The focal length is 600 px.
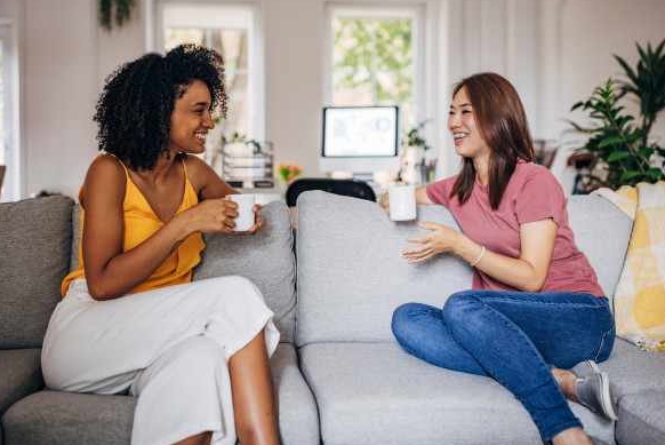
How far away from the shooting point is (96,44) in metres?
5.11

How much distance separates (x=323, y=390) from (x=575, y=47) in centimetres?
502

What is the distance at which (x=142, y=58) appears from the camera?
1558mm

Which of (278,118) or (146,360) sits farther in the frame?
(278,118)

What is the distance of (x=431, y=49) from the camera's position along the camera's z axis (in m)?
5.60

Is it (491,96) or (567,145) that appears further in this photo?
(567,145)

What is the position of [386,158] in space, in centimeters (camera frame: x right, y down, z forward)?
(37, -43, 405)

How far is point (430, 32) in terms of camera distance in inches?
220

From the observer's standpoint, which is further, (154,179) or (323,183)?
(323,183)

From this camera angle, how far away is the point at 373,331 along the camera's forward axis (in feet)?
5.81

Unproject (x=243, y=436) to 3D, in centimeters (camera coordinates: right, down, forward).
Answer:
(-18, 43, 122)

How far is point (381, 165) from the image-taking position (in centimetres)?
405

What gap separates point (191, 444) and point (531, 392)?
28.7 inches

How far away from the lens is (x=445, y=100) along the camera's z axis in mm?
5399

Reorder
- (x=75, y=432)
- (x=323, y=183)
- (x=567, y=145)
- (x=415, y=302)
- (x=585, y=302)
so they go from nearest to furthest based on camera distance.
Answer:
(x=75, y=432), (x=585, y=302), (x=415, y=302), (x=323, y=183), (x=567, y=145)

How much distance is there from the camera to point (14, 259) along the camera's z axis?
1.73 metres

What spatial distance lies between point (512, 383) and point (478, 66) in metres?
4.49

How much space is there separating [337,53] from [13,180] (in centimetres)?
311

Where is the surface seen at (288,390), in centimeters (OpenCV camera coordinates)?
(-10, 39, 138)

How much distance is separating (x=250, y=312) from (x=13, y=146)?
4.78m

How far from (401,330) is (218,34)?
15.2ft

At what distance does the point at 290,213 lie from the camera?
1.99 m

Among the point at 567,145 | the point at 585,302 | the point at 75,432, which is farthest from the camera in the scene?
the point at 567,145
